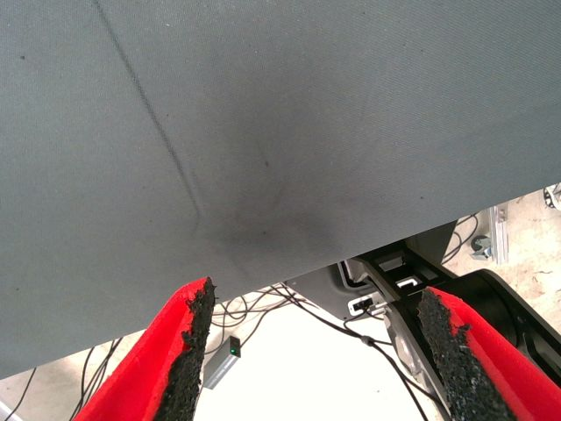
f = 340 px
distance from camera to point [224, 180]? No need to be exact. Roughly 20 centimeters.
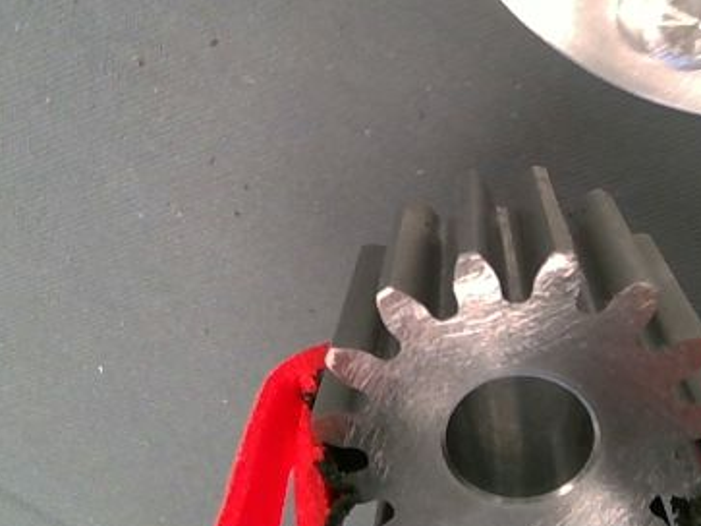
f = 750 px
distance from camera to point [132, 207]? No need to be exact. Roughly 16 centimeters.
